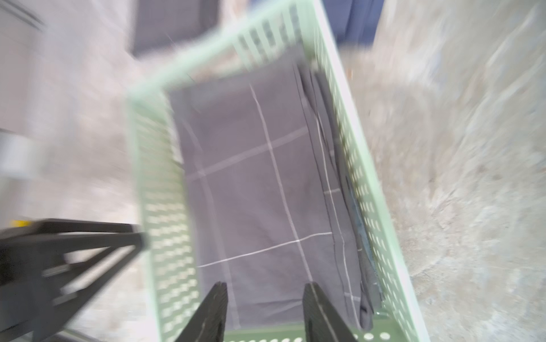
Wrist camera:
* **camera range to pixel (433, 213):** 0.205 meters
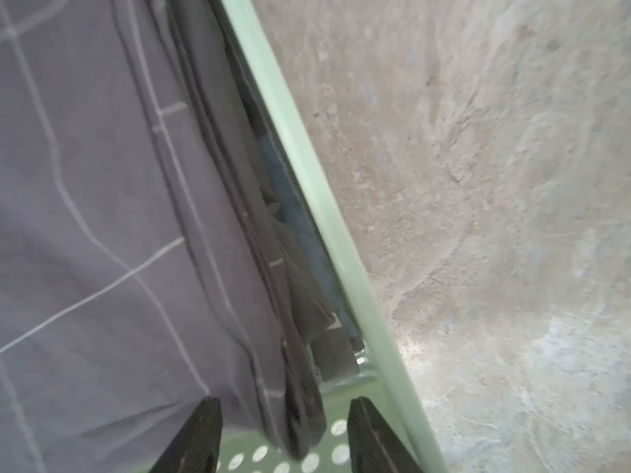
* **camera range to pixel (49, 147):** 0.085 meters
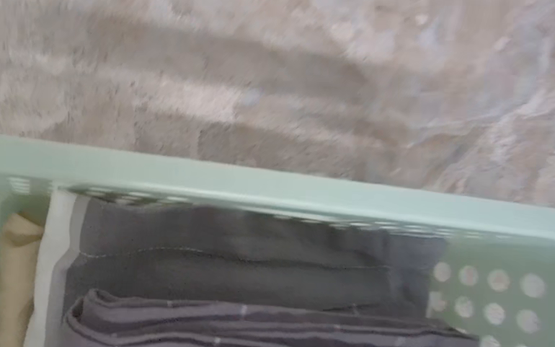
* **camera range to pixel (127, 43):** 0.237 meters
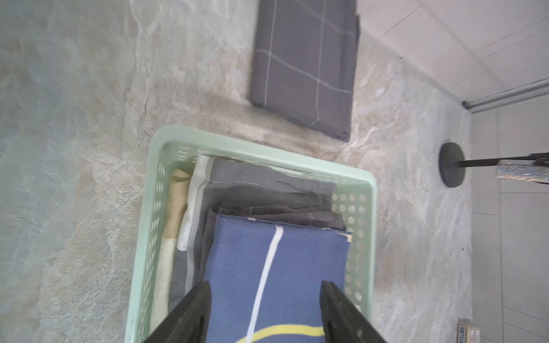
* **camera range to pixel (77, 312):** 0.172 meters
